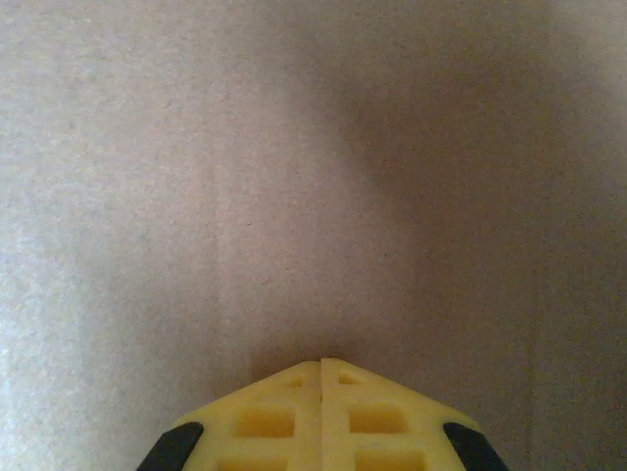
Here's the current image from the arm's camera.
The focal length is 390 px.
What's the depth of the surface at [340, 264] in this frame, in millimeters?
approximately 95 mm

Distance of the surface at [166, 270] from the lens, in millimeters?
approximately 84 mm

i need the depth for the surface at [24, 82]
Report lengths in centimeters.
approximately 7.4 cm

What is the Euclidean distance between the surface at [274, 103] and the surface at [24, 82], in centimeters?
approximately 4.9 cm

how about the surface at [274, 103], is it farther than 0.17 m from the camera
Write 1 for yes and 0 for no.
0

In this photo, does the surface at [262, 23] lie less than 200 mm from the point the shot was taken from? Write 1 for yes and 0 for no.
1

